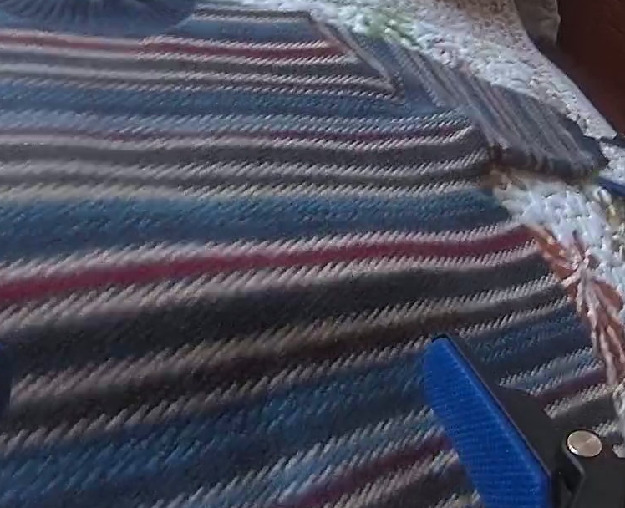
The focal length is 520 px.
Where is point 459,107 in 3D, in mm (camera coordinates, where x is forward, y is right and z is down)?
(461, 144, -134)

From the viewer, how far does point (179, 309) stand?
18.5 cm

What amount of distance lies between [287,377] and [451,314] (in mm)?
109

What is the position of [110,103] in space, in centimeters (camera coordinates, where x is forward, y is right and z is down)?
(25.7, -11.0, -8.2)

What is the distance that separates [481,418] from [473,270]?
0.213 m

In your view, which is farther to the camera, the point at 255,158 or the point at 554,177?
the point at 554,177

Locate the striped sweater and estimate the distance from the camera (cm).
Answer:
[68,224], 18.6 cm

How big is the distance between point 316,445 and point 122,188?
0.448 feet

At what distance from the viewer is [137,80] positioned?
0.283m

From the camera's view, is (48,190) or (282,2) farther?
(282,2)

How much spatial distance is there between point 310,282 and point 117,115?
0.452 ft

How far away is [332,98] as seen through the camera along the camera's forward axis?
36.5cm

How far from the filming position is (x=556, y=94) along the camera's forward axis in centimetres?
73.0

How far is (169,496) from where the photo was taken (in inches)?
6.00

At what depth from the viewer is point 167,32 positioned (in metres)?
0.338

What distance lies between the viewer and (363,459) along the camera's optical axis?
195 millimetres

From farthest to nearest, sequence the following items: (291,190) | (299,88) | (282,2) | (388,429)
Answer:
(282,2) → (299,88) → (291,190) → (388,429)

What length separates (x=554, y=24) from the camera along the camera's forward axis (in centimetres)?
92.1
